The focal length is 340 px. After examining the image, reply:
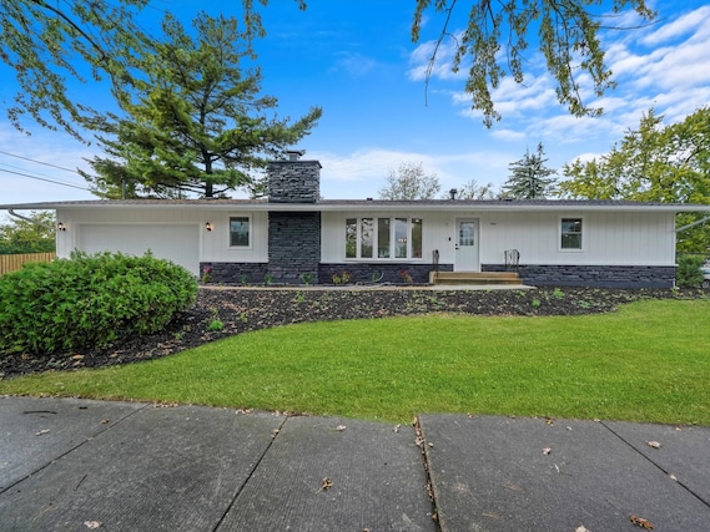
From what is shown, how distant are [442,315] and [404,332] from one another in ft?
4.68

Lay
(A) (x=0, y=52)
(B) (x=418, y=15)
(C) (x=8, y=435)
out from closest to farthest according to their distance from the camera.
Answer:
1. (C) (x=8, y=435)
2. (B) (x=418, y=15)
3. (A) (x=0, y=52)

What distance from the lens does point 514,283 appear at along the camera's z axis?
1049 cm

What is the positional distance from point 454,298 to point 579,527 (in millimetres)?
6613

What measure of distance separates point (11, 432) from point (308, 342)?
290 cm

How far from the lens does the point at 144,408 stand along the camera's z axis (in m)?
2.93

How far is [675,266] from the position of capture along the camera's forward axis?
1060 centimetres

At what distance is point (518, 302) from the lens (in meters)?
7.56

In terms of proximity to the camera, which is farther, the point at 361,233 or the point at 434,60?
the point at 361,233

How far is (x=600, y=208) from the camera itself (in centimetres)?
1006

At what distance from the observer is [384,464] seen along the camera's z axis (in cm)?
208

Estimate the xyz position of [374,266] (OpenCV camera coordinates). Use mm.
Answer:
(685, 7, 11417)

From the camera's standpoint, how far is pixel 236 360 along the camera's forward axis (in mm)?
4062

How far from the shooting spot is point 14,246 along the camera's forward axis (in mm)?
17877

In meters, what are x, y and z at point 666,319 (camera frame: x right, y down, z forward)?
(5.59, 0.96, 5.88)

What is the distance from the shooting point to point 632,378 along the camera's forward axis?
132 inches

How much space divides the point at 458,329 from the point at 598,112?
3.38 metres

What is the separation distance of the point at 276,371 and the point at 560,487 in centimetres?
271

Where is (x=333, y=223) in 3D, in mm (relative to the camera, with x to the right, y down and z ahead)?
(-691, -1419, 11598)

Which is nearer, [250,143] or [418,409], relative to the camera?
[418,409]

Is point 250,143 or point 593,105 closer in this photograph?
point 593,105

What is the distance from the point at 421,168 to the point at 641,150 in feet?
45.2

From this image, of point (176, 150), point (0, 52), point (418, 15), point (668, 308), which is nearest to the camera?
point (418, 15)
